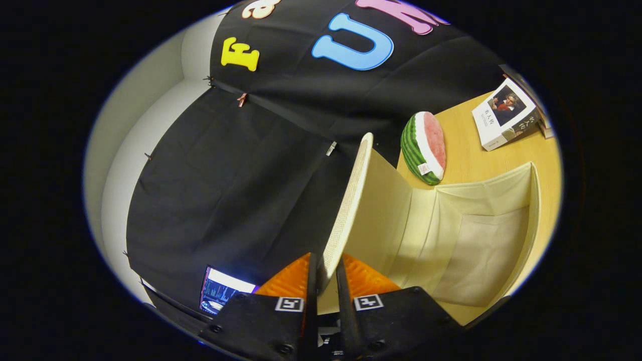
How far is the lit screen seen at (221, 291) from where the picture was taken?

494 mm

Is the watermelon-slice toy seen at (425, 148) nearer the camera than the point at (380, 238), or is it the reverse?

the point at (380, 238)

What's the depth of the point at (248, 243) in this frame?

827 mm

Say the depth of the point at (435, 244).

234 mm

Tell me the distance between the camera and the point at (223, 263).

752 mm

